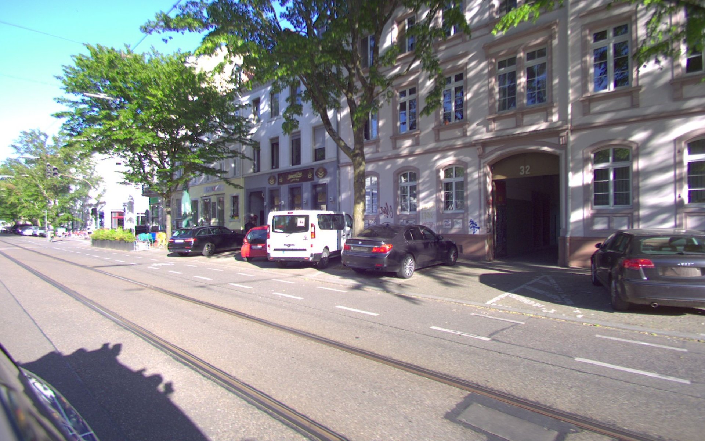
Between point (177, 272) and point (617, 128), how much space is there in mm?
14805

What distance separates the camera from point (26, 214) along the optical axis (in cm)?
5703

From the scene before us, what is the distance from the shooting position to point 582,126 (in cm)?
1165

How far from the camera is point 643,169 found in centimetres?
1070

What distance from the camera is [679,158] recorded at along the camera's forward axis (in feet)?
33.4

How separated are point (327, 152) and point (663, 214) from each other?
1418 centimetres

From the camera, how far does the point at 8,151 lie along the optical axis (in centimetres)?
4473

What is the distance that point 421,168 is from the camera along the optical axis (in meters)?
15.8

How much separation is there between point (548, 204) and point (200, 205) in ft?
82.9

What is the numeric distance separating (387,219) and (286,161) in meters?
8.40

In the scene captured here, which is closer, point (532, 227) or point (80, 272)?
point (80, 272)

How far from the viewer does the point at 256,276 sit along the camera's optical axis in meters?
11.8

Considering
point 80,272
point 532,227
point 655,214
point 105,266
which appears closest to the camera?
point 655,214

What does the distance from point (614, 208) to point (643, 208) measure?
0.73 meters

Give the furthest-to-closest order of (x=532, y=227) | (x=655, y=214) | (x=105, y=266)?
(x=532, y=227) > (x=105, y=266) > (x=655, y=214)

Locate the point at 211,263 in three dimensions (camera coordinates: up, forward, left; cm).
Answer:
(-188, 1607, 593)

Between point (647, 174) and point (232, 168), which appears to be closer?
point (647, 174)

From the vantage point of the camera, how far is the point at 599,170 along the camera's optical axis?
12.0m

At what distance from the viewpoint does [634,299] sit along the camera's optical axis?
6.09m

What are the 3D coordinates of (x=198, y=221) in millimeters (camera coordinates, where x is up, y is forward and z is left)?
(-217, 30413, 12349)

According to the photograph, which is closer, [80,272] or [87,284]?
[87,284]

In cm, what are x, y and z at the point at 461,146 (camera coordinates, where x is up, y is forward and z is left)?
(280, 1444, -453)

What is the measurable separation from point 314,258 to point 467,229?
6410 mm
